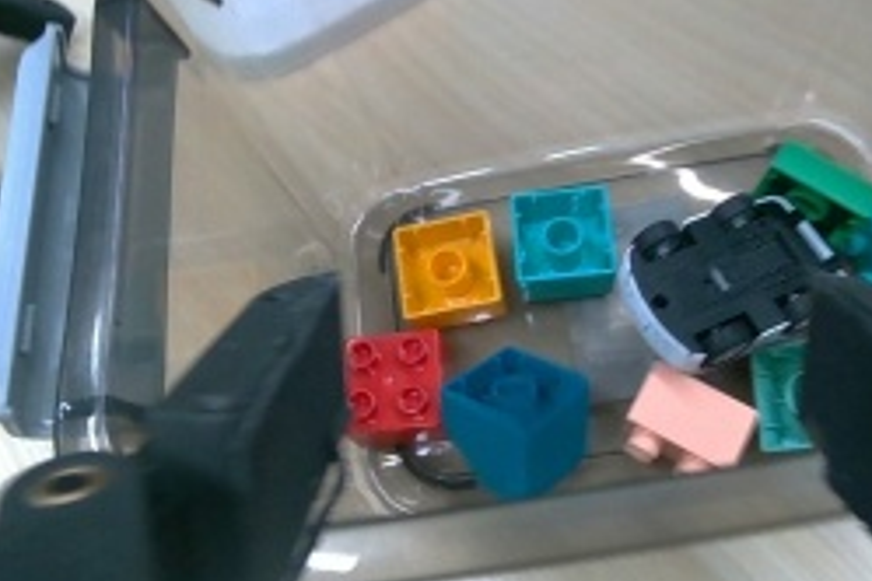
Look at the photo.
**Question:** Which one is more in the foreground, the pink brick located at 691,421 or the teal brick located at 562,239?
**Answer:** It's the pink brick.

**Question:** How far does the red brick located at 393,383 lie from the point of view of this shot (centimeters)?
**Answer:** It's about 23.9 cm away.

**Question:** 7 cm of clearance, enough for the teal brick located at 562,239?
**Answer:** Yes.

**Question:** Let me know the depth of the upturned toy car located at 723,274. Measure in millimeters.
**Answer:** The depth is 223 mm.

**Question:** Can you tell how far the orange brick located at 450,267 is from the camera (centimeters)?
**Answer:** The orange brick located at 450,267 sits about 25.7 cm away.

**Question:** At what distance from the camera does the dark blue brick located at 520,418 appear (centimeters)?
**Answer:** Roughly 21.0 cm.

